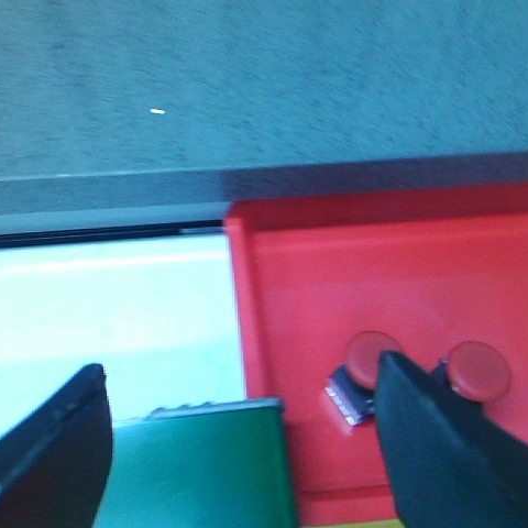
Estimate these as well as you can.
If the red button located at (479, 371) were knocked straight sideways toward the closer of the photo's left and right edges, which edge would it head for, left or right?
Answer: right
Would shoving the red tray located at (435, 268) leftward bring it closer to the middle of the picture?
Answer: yes
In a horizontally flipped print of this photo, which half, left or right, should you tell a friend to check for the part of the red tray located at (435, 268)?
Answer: left
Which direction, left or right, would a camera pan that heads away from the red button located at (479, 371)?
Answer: left
